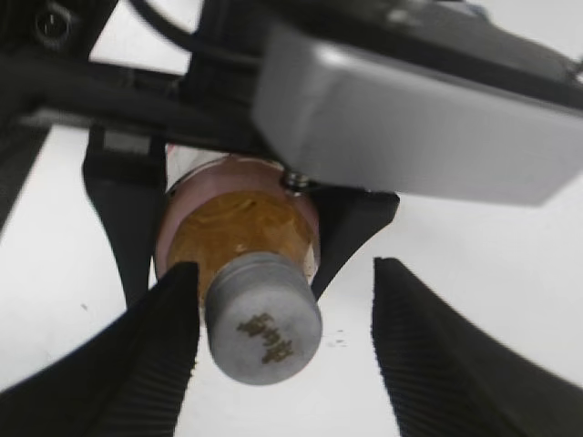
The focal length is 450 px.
Where along the depth axis is the grey cap at pixel column 265, row 319, counting from the camera?
106 millimeters
Tell me if the surface at column 167, row 296 is beyond 70 millimeters from the camera. Answer yes or no.
yes
Not the pixel distance, the real one: how far is the grey cap at pixel column 265, row 319 from the surface at column 481, row 401?
55 millimeters
Would the surface at column 527, row 35 be farther from the viewpoint than the surface at column 298, row 251? Answer yes or no.
yes
Do you think the surface at column 206, row 66 or the surface at column 5, row 236 is closer to the camera?
the surface at column 206, row 66
How far does the surface at column 566, row 160 lie from the point of view of this shot?
85 millimeters
Give me the range from the camera to the surface at column 481, row 401.
62 millimeters
The surface at column 206, row 66 from the surface at column 566, row 160, distance?
88 millimeters
